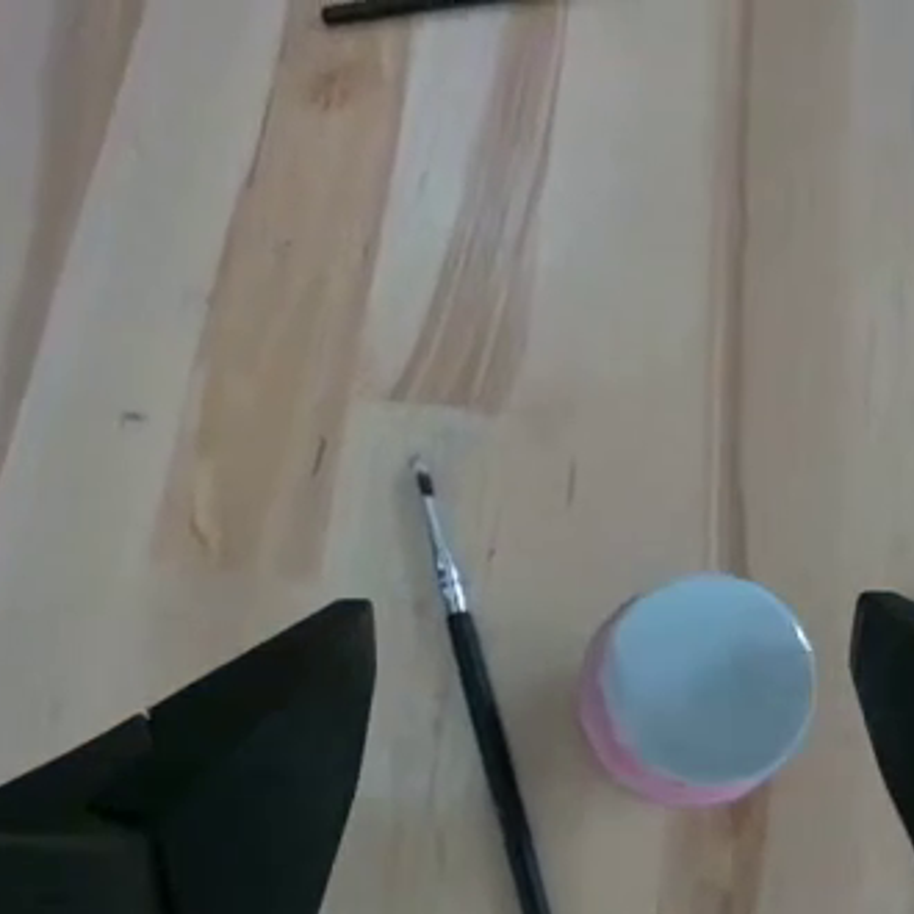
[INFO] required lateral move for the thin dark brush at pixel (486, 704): Left
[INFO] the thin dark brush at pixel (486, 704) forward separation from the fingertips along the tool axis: 83 mm
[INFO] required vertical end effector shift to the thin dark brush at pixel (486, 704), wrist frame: Down by 64 mm
